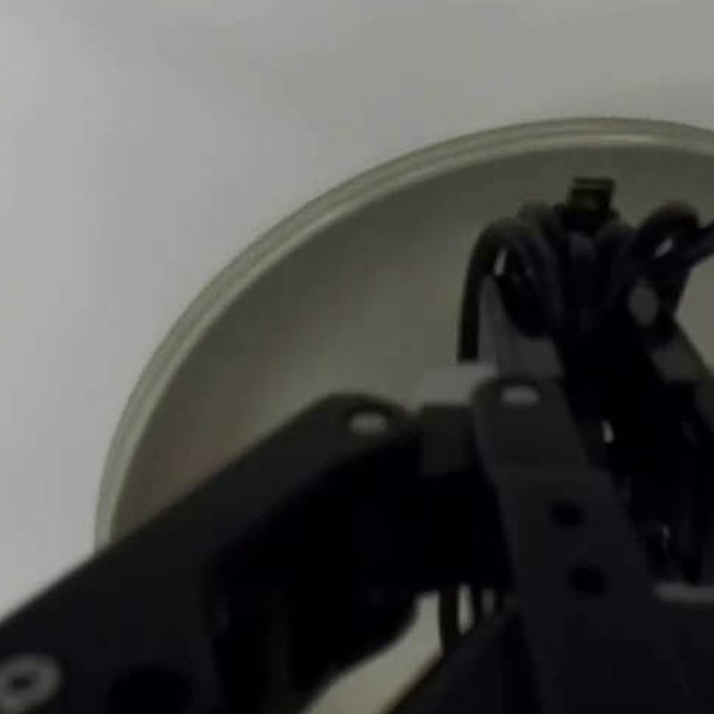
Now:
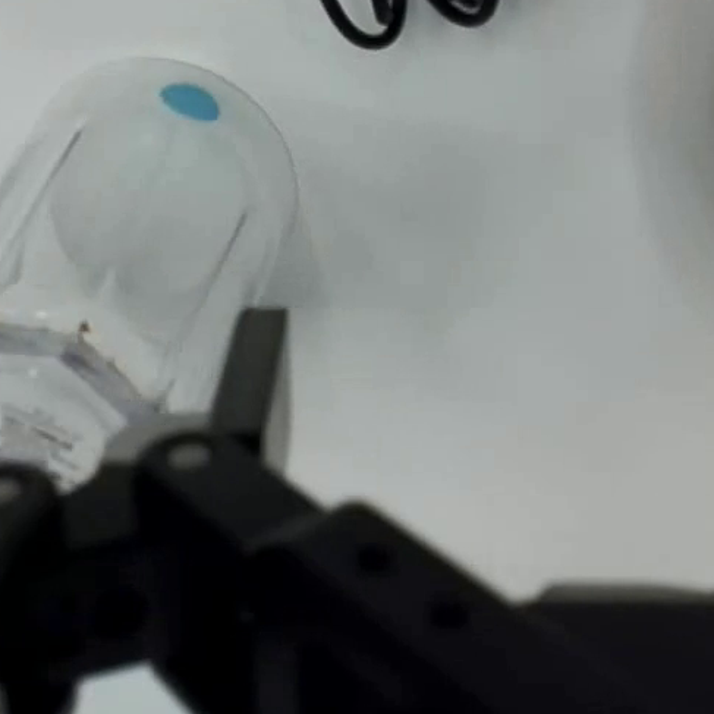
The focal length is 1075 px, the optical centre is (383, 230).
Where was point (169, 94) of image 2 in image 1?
out of view
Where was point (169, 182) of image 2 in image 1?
out of view
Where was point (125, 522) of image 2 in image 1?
on the gripper
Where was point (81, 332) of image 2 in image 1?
out of view
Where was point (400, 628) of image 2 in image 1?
on the gripper
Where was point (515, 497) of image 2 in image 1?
out of view
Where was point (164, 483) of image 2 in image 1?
on the gripper
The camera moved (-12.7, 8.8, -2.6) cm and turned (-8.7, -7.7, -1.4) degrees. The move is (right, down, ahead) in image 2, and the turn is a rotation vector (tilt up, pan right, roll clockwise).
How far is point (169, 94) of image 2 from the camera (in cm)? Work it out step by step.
Match in image 1: out of view, so can't triangulate
Depth: about 33.8 cm
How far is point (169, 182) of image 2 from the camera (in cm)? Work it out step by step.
Match in image 1: out of view, so can't triangulate
Depth: about 32.1 cm
